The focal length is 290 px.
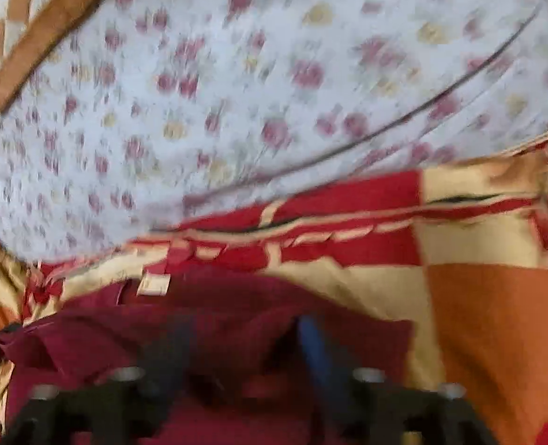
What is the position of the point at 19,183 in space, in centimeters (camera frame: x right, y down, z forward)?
(-48.4, -8.9, 39.1)

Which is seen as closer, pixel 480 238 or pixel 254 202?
pixel 480 238

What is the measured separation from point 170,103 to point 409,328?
0.279m

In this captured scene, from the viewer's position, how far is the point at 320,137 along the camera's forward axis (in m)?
0.232

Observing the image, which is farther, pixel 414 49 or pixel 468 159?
pixel 468 159

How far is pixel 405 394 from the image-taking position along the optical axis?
66mm

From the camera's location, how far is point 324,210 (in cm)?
24.6

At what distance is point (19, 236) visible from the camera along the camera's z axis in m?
0.429

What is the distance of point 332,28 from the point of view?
0.661 ft

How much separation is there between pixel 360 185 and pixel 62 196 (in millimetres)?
403

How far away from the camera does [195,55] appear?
0.797ft

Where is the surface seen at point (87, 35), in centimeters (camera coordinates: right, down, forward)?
(-22.0, -24.0, 24.5)

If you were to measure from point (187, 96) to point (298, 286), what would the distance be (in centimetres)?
20.3

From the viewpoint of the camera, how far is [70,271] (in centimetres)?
39.9

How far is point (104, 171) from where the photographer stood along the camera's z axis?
1.006 feet

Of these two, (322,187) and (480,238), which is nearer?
(480,238)

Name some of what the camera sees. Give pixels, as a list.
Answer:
- thin dark cable (398, 121)
- blanket (515, 323)

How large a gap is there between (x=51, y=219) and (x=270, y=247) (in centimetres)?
38.8
